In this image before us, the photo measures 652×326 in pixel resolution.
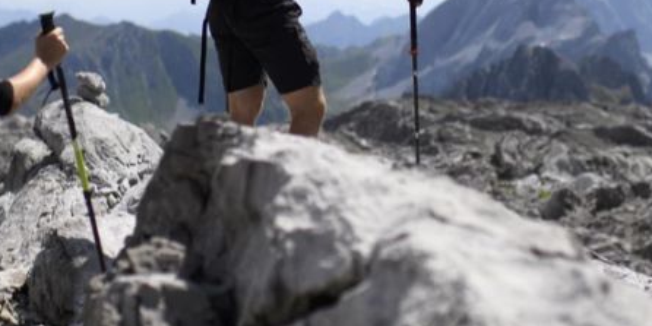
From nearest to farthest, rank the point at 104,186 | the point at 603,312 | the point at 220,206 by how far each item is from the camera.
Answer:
the point at 603,312 < the point at 220,206 < the point at 104,186

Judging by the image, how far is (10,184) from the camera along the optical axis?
18.5 metres

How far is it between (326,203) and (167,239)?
1.59 m

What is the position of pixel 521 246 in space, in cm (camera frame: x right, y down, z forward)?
(95, 41, 434)

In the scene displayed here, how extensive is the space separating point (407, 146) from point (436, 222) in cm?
7211

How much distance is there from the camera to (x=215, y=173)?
562 cm

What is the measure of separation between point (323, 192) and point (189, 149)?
1.58 meters

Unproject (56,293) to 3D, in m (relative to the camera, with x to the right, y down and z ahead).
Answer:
(-3.52, 1.69, 11.35)

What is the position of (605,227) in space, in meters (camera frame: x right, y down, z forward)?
(11.68, 2.66, 37.08)

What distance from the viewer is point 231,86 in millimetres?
9174

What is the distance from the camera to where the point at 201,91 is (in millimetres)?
9321

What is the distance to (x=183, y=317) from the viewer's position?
5.04 metres

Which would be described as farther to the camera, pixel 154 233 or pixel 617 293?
pixel 154 233

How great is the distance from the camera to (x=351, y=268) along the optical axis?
173 inches

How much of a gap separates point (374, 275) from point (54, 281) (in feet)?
26.8

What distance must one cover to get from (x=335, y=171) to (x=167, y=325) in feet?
4.23

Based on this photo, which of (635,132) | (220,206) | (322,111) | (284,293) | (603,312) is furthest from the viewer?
(635,132)

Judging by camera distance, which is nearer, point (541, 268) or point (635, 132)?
point (541, 268)

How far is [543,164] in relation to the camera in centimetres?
5456

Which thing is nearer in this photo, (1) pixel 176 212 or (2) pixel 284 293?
(2) pixel 284 293

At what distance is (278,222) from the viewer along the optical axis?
4.77 m

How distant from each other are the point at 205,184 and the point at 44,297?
6467 millimetres

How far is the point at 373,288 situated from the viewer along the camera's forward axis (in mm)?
4166
